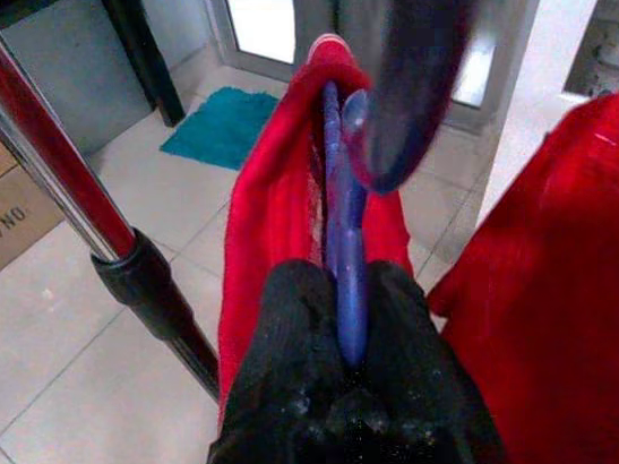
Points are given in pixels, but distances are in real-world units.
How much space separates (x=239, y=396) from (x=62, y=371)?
106.9cm

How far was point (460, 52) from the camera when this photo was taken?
49 millimetres

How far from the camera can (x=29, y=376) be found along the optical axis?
0.962 meters

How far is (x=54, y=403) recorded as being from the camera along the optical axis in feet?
3.027

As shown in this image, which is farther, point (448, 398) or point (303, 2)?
point (303, 2)

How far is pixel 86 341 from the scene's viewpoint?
990 millimetres

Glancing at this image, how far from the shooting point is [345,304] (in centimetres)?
7.1

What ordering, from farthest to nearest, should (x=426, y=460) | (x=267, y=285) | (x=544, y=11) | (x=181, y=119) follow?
(x=181, y=119) > (x=544, y=11) > (x=267, y=285) > (x=426, y=460)

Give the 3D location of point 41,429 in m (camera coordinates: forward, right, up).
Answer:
(0.894, -0.531, -0.391)

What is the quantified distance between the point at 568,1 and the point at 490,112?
67.5cm

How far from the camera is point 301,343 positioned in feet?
0.212

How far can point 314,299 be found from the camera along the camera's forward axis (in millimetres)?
72

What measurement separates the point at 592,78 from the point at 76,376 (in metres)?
1.065

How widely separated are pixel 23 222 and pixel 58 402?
46.7 cm

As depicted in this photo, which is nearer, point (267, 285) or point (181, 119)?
point (267, 285)

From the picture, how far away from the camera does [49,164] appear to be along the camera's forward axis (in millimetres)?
176

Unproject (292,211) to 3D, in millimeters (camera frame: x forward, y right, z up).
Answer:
(132, -5, 6)

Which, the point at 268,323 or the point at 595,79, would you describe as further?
the point at 595,79

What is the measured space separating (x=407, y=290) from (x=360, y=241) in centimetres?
1.2

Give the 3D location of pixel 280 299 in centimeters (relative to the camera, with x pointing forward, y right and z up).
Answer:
(7.3, -0.5, -1.1)

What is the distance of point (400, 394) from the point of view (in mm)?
61

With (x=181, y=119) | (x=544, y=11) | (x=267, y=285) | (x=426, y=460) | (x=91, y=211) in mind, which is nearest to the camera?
(x=426, y=460)

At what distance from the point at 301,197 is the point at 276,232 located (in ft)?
0.041
